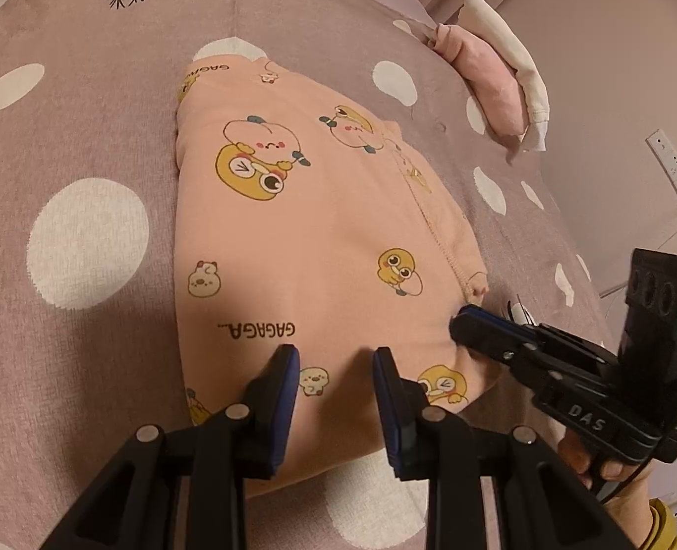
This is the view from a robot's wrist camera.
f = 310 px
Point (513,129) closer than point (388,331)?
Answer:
no
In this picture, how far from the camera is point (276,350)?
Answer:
10.9 centimeters
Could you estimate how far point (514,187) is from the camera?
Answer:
39.6 centimeters
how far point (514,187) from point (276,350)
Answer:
44.0 centimeters
